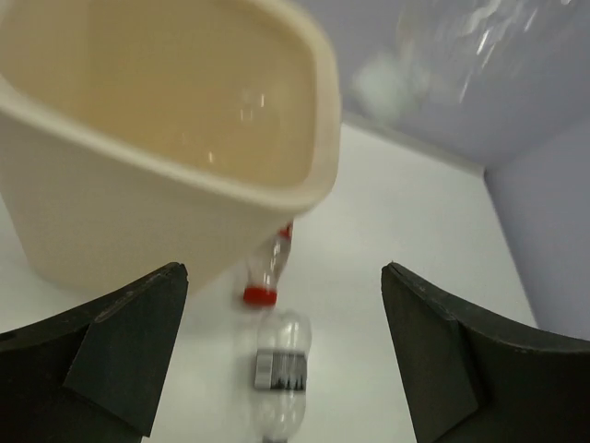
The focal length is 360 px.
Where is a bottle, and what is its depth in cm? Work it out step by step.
Location: (283, 331)
Edge pixels: (254, 375), (306, 379)
Size in the image = √((306 − 254)² + (379 − 375)²) = 52 px
True size ≈ 5.6 cm
Depth = focal length × true size / size in the image = 360 × 5.6 / 52 = 38.8 cm
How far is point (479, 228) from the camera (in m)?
0.816
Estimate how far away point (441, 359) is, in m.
0.088
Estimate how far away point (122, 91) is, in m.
0.330
